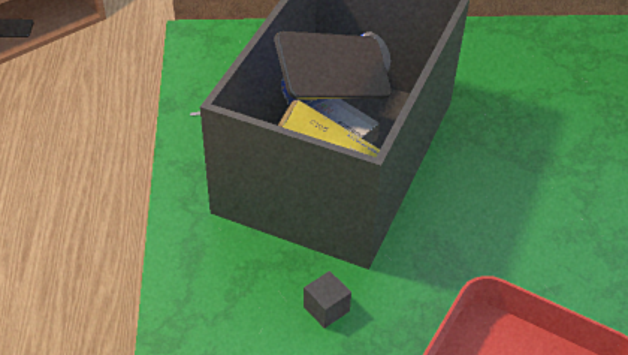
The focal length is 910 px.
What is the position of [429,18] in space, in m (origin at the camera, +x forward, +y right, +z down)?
(1.116, 0.141, -0.193)

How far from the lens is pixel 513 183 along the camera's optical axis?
3.646ft

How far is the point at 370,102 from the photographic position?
47.19 inches

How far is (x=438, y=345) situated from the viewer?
0.937m

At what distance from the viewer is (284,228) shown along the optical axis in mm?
1028

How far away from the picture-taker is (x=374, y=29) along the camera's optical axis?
116.2cm

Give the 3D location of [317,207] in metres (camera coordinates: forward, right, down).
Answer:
(0.978, 0.004, 0.032)

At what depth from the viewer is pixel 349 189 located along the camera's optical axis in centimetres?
93.6

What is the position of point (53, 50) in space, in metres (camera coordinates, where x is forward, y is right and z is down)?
(2.414, -0.690, -0.336)

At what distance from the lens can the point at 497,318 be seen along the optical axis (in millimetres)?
974

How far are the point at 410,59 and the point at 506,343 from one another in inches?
15.74

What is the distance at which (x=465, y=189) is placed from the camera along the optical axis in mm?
1103

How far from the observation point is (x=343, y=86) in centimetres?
98.7
